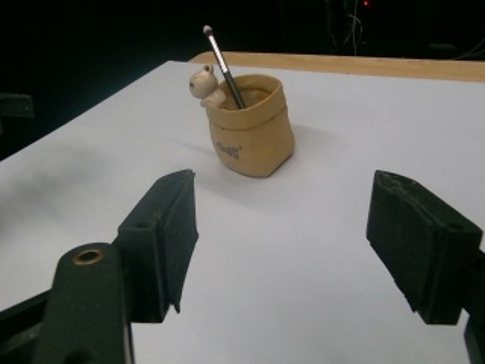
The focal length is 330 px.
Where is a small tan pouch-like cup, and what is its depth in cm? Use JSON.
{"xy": [250, 132], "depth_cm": 29.0}
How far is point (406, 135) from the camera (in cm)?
32.0
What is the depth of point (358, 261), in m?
0.230
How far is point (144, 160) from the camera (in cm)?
40.6
